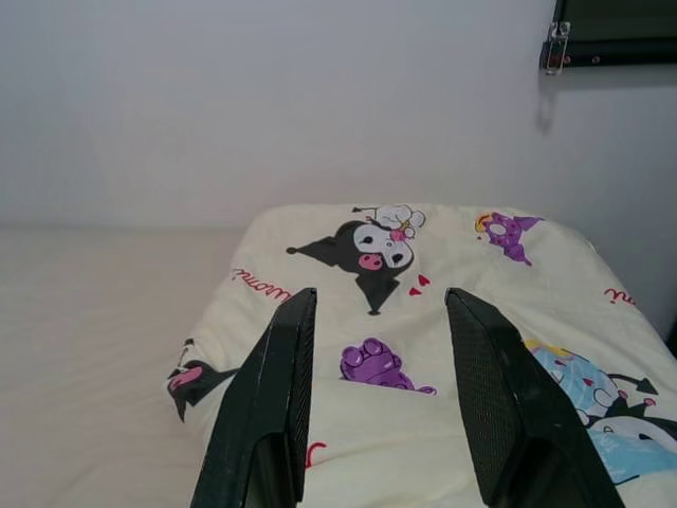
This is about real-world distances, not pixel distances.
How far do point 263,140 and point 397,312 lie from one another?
1.510 ft

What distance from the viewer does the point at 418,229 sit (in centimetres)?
76.7

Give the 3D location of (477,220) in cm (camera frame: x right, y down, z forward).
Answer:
(25.0, -5.5, 77.8)

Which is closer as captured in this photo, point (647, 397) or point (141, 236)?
point (647, 397)

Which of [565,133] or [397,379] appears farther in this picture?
[565,133]

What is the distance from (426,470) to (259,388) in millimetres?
310

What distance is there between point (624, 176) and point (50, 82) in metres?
1.157

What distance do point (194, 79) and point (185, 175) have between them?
0.640ft

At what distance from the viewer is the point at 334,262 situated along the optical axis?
71.2cm

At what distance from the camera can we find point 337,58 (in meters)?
0.792

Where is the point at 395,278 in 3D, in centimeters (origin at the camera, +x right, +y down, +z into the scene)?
(8.8, 4.5, 68.2)

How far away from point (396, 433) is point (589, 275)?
46.7 centimetres

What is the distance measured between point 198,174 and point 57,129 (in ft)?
1.013

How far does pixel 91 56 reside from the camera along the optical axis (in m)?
0.825

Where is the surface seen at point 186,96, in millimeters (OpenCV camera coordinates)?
(-301, -303, 840)

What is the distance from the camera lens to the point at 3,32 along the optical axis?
2.695 feet

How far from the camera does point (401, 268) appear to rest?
70.2cm

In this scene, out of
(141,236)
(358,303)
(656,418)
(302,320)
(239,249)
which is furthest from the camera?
(141,236)

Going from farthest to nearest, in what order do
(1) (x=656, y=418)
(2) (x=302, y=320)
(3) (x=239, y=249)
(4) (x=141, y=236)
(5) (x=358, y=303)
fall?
(4) (x=141, y=236) > (3) (x=239, y=249) > (5) (x=358, y=303) > (1) (x=656, y=418) > (2) (x=302, y=320)

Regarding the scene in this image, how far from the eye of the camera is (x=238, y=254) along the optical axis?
752 mm

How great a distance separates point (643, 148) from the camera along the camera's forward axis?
2.680 feet

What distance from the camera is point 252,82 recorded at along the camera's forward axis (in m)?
0.819

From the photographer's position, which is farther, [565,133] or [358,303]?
[565,133]
